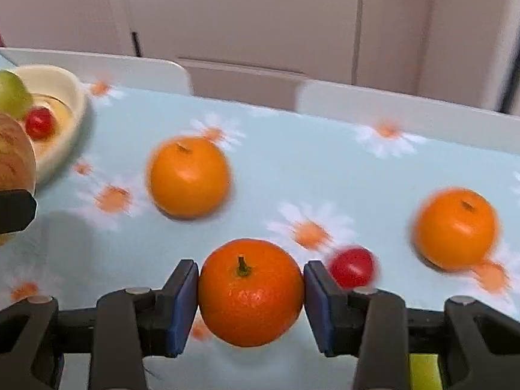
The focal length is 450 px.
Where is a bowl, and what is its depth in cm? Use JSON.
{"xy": [71, 99], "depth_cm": 41.0}
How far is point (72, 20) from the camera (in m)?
1.258
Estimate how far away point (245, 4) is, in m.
1.284
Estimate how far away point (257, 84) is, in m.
1.492
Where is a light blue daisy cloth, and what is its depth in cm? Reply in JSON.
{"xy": [302, 168], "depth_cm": 35.3}
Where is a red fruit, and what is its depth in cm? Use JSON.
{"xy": [353, 267], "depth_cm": 25.9}
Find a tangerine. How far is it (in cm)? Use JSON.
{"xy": [251, 291], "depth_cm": 12.5}
